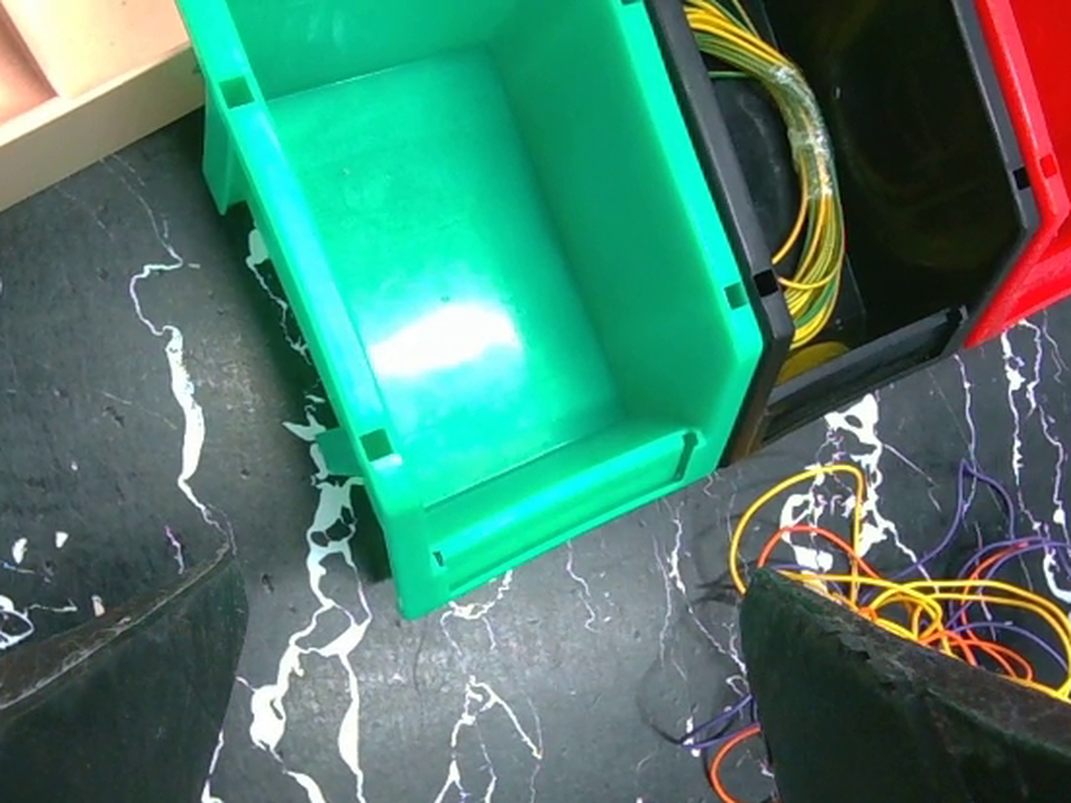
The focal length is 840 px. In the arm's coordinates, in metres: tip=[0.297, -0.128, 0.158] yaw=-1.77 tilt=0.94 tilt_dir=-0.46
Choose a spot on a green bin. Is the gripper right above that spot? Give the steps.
Green bin: at (449, 144)
Going straight down, the gripper lands at: (392, 545)
Error right in the image ~ 0.031 m
Error up in the image ~ 0.134 m
Image right, in the arm's axes = (cos(yaw), sin(yaw)) = (cos(-1.77), sin(-1.77)) = (-0.198, -0.980)
Image up, in the arm's axes = (-sin(yaw), cos(yaw)) = (0.980, -0.198)
Move = error right * image right + error up * image up = 0.031 * (-0.198, -0.980) + 0.134 * (0.980, -0.198) = (0.125, -0.057) m
Target = tip + move = (0.297, -0.128) + (0.125, -0.057) = (0.422, -0.185) m
Distance to move = sqrt(0.125**2 + (-0.057)**2) = 0.137 m
Lined up (within 0.02 m)? 0.137 >= 0.02, so no
